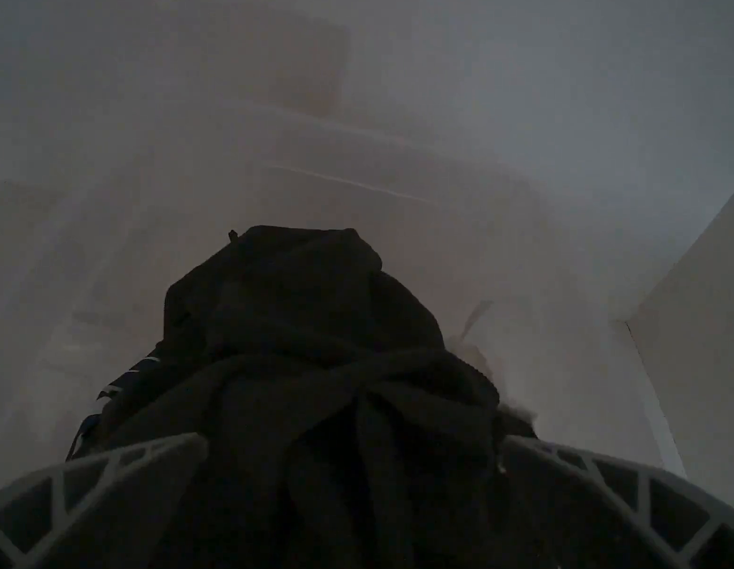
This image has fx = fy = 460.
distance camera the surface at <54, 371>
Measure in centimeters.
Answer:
~37.2 centimeters
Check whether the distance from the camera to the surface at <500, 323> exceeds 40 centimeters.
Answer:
yes
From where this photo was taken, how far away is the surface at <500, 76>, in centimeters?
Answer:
~44.7 centimeters
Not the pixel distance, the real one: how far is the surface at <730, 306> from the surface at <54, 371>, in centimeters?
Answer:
~70.1 centimeters
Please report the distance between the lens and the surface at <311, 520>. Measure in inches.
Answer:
~6.0 inches
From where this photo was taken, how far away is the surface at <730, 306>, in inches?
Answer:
~18.9 inches
